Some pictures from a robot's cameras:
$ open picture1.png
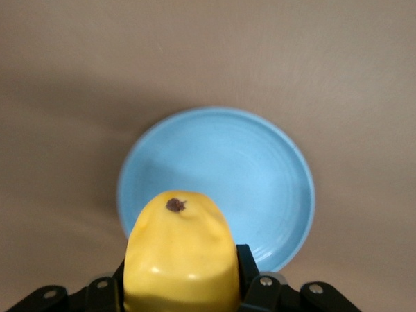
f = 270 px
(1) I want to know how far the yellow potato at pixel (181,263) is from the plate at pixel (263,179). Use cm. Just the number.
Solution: 17.3
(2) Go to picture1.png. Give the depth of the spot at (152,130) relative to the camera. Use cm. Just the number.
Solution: 25.4
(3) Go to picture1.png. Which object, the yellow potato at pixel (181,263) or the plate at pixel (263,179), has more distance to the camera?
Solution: plate
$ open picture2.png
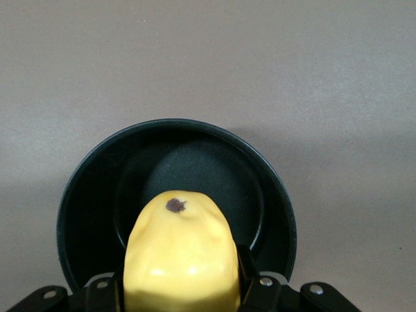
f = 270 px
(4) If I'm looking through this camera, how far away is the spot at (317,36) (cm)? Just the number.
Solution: 25.6
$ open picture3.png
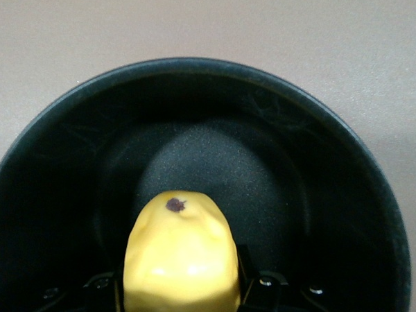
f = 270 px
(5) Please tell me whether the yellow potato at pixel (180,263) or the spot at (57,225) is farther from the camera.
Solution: spot at (57,225)
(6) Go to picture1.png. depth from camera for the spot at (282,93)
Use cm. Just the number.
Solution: 26.0
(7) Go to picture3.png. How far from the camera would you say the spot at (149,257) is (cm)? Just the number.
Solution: 11.3
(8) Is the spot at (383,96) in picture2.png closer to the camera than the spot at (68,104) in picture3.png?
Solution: No
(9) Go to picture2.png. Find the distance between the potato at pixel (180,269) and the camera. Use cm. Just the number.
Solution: 11.4
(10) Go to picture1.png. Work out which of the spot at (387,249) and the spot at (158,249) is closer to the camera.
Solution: spot at (158,249)
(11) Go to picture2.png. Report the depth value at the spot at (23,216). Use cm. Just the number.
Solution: 28.0
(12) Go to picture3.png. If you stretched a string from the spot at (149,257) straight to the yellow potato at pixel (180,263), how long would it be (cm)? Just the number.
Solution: 1.4
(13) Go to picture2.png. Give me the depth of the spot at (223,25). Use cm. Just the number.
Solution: 26.0
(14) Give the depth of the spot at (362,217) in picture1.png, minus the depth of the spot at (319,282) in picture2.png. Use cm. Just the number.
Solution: 17.8
